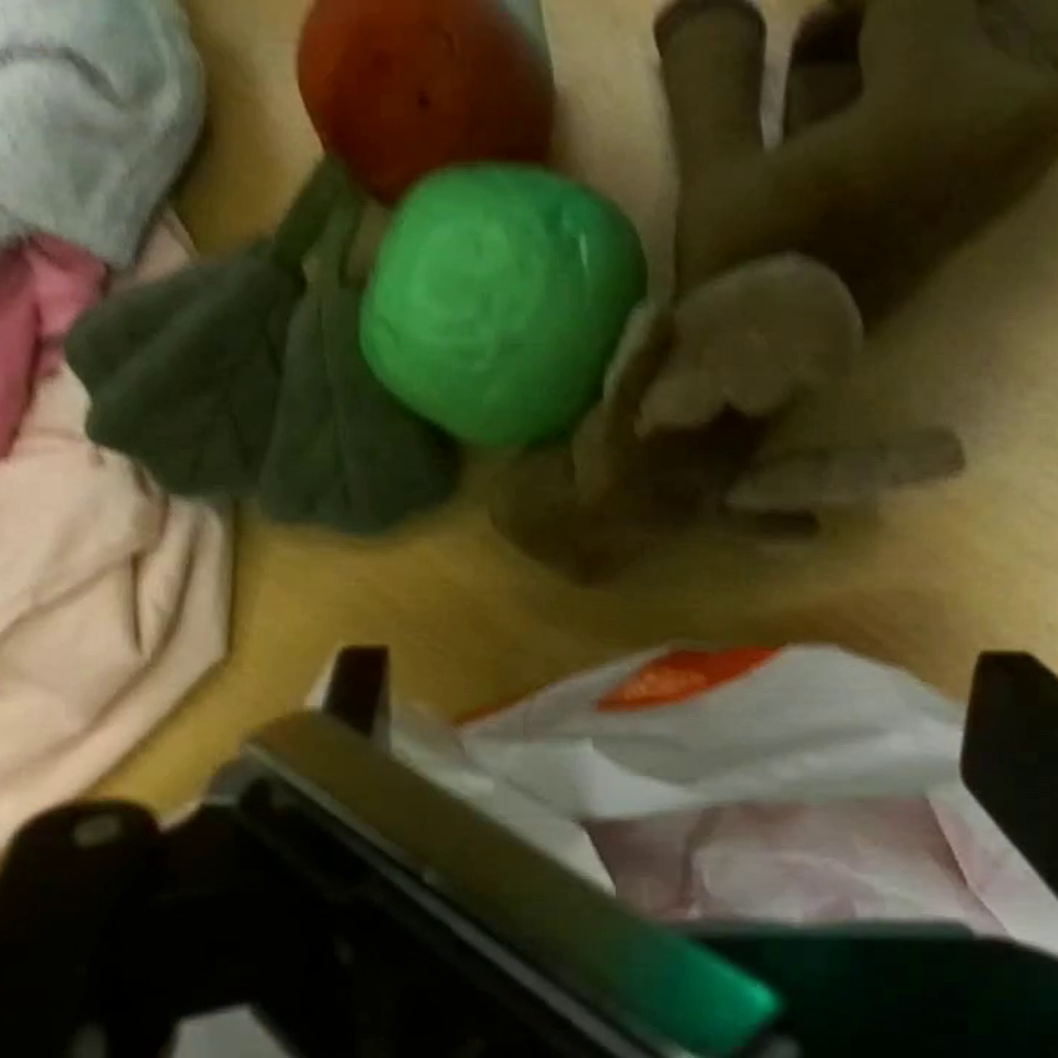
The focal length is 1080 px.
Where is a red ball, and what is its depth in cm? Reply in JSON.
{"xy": [425, 75], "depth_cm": 30.9}
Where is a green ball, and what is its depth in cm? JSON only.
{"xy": [504, 296], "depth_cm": 27.5}
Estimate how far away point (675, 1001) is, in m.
0.072
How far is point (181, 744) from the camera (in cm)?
36.6
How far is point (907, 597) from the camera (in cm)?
31.5
